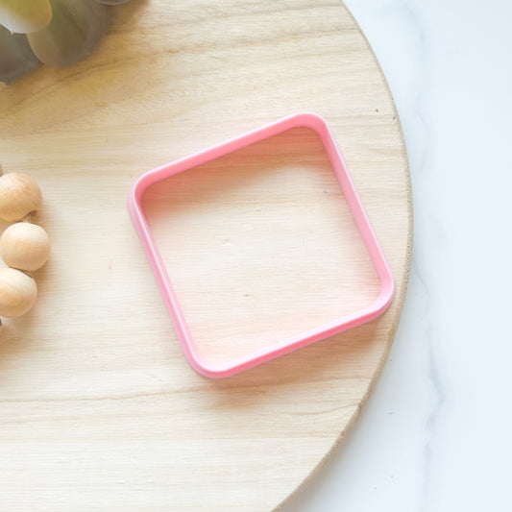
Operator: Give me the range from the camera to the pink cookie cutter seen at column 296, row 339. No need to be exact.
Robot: approx. 332 mm
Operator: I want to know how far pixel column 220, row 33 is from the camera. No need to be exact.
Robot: approx. 359 mm
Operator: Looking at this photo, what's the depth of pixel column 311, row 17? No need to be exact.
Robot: approx. 357 mm
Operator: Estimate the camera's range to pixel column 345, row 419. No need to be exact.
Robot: approx. 335 mm
